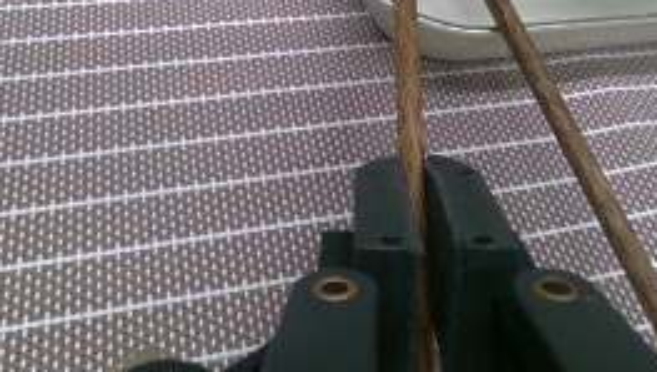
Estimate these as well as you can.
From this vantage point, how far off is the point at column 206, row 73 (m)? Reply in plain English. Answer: The point at column 206, row 73 is at a depth of 0.143 metres.
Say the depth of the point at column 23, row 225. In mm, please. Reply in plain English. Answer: The point at column 23, row 225 lies at roughly 119 millimetres from the camera.
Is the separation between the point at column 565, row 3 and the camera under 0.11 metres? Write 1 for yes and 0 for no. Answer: 0
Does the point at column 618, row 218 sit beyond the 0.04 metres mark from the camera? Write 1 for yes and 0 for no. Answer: 1
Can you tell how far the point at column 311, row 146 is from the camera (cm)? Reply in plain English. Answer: The camera sees the point at column 311, row 146 at a depth of 13.4 centimetres.
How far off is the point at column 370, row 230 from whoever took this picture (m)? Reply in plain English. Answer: The distance between the lens and the point at column 370, row 230 is 0.083 metres.
